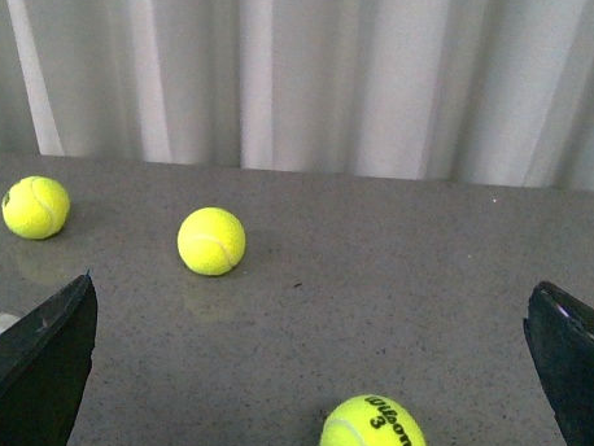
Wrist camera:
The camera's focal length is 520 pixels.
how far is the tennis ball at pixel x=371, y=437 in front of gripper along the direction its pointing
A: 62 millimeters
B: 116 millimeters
B: 116 millimeters

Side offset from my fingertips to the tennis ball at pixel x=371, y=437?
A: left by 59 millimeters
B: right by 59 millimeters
B: right by 59 millimeters

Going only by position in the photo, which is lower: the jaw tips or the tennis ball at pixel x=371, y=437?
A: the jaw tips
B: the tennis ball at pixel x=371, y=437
B: the tennis ball at pixel x=371, y=437

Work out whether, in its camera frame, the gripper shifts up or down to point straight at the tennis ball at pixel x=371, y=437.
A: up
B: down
B: down

